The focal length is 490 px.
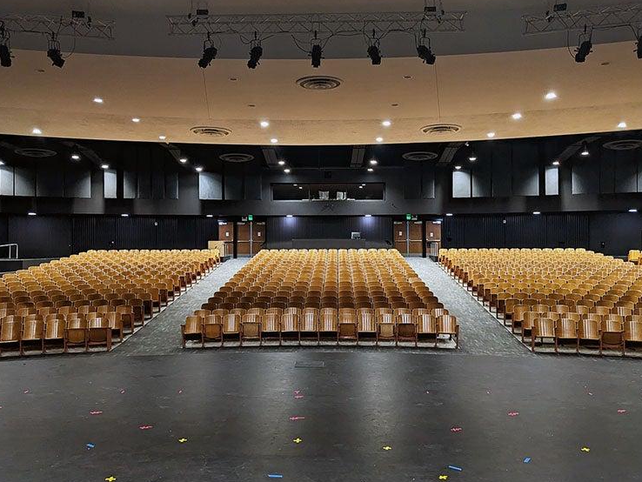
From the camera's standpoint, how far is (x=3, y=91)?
1026 centimetres

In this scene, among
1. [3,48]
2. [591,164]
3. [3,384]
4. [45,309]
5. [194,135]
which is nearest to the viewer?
[3,384]

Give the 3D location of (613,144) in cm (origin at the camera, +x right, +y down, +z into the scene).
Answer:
(1161, -381, 1915)

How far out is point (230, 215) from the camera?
78.0 feet

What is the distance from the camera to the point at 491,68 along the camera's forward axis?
8980 mm

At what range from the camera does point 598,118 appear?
1330cm

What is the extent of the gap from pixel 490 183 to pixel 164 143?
15.0 metres

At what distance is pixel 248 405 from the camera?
536cm

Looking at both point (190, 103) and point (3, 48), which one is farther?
point (190, 103)

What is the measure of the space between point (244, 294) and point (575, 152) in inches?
685

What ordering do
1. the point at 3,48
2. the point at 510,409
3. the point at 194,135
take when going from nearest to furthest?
the point at 510,409
the point at 3,48
the point at 194,135

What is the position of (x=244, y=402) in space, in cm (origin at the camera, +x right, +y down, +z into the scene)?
(-85, 181, 547)

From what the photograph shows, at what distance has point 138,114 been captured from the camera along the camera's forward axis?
41.0 ft

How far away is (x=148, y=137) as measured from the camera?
1586 centimetres

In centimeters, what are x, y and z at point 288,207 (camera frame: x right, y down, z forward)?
(-160, -164, 2383)

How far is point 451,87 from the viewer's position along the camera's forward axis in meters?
10.2

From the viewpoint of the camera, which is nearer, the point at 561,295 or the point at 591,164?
the point at 561,295

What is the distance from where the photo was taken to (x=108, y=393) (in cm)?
575

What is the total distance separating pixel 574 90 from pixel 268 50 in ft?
21.4

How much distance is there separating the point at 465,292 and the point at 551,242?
43.1ft

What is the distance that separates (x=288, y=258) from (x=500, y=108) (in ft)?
28.0

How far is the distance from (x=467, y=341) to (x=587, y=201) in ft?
52.5

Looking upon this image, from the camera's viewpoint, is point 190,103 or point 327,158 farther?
point 327,158
